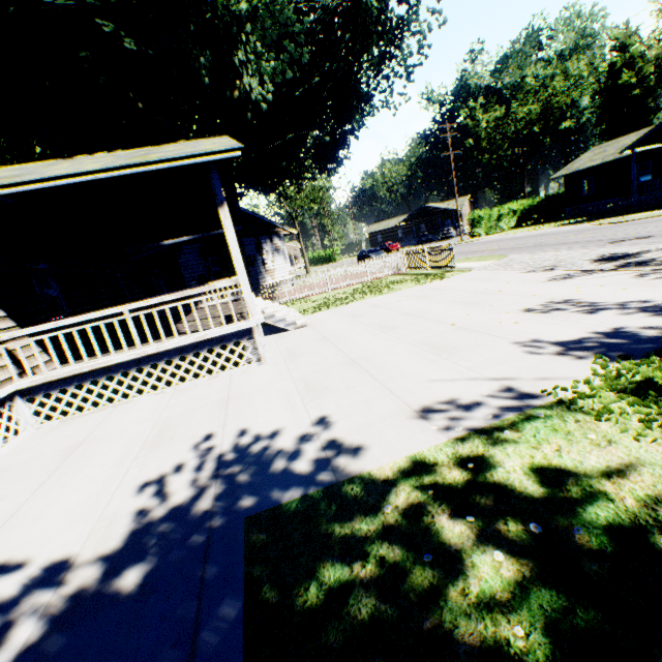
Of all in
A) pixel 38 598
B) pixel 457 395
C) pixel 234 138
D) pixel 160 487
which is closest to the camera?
pixel 38 598

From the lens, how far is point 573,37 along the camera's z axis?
2458 inches

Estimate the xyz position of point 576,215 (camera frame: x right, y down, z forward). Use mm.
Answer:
(26255, -12326, 35375)

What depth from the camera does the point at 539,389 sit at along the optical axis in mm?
4051

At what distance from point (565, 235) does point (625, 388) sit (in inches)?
815

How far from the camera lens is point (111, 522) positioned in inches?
135

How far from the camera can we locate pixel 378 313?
10398 millimetres

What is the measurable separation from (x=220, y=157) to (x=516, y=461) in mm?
6829

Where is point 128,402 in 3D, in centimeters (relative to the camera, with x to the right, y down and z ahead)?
(-444, 158, 726)

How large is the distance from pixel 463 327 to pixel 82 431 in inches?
308

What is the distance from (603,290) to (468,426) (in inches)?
247

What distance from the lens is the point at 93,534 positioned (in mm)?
3330

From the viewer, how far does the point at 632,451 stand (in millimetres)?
2795

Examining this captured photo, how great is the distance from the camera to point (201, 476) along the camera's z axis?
12.8 ft

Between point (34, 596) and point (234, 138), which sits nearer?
point (34, 596)

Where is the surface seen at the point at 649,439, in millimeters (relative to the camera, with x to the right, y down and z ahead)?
(2772, 942, 2885)

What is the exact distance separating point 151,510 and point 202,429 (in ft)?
5.49

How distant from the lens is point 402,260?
2014 centimetres

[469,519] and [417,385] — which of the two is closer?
[469,519]

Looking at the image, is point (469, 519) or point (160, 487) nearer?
point (469, 519)

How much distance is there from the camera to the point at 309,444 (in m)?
4.03

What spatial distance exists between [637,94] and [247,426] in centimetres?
7039

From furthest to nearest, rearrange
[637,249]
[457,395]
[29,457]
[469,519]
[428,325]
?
1. [637,249]
2. [428,325]
3. [29,457]
4. [457,395]
5. [469,519]
